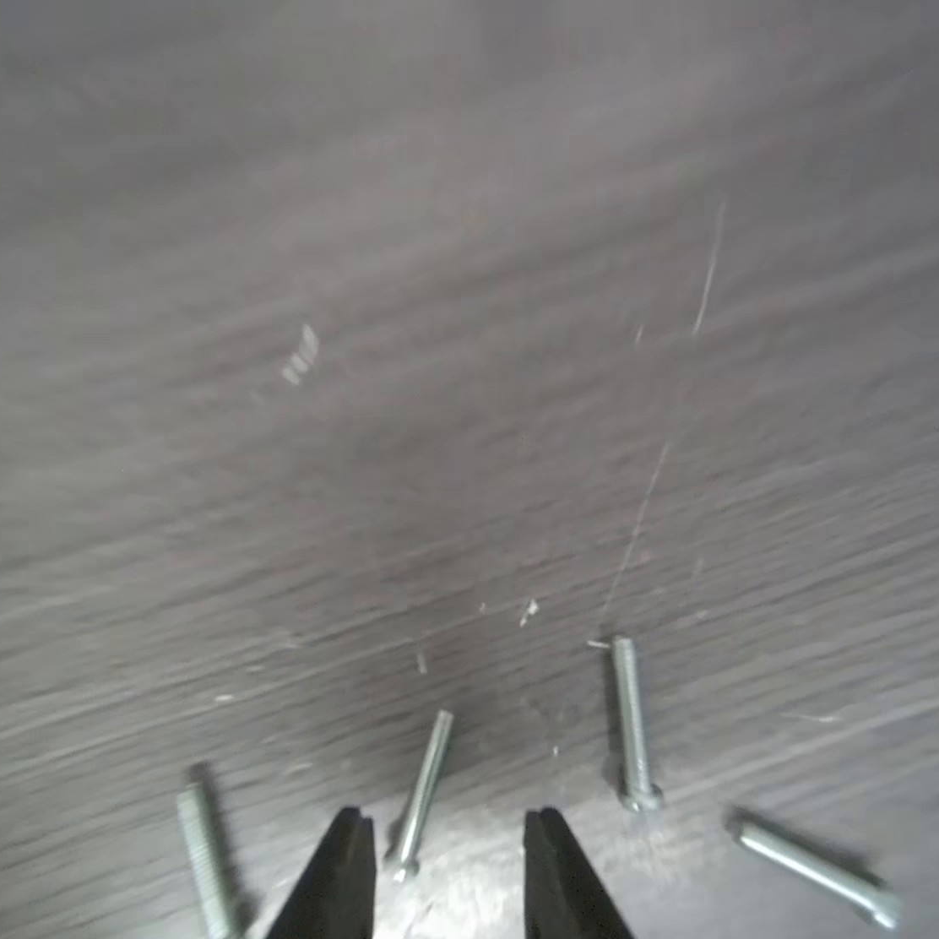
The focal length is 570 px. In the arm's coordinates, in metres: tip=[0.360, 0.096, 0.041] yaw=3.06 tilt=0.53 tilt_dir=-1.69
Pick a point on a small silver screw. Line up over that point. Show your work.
Small silver screw: pixel (406, 853)
Going straight down, the gripper lands at: (469, 766)
Error right in the image ~ -0.014 m
Error up in the image ~ -0.017 m
Image right, in the arm's axes = (cos(yaw), sin(yaw)) = (cos(3.06), sin(3.06)) = (-0.997, 0.082)
Image up, in the arm's axes = (-sin(yaw), cos(yaw)) = (-0.082, -0.997)
Move = error right * image right + error up * image up = -0.014 * (-0.997, 0.082) + (-0.017) * (-0.082, -0.997) = (0.015, 0.016) m
Target = tip + move = (0.360, 0.096) + (0.015, 0.016) = (0.375, 0.112) m
Distance to move = sqrt(0.015**2 + 0.016**2) = 0.022 m
Lined up already (within 0.02 m)? 0.022 >= 0.02, so no
